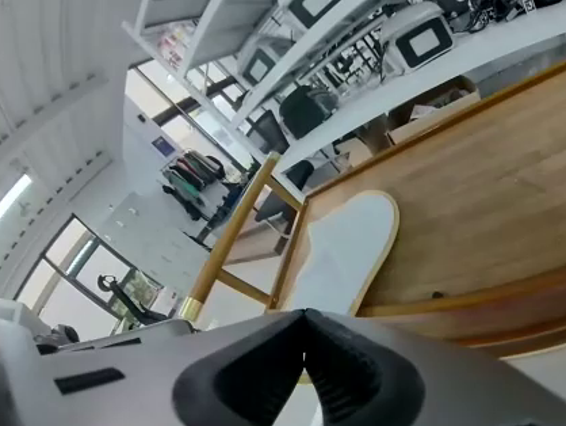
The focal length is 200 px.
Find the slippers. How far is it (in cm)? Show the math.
Location: (351, 238)
Endpoints: (307, 242), (382, 263)
Size in pixels = sqrt((382 - 307)^2 + (263 - 242)^2) = 78 px
Physical size ≈ 9.2 cm
Distance = focal length * physical size / size in pixels = 200 * 9.2 / 78 = 23.6 cm
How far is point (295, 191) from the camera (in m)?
1.299
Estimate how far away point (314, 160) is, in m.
1.696
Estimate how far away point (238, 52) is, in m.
1.236
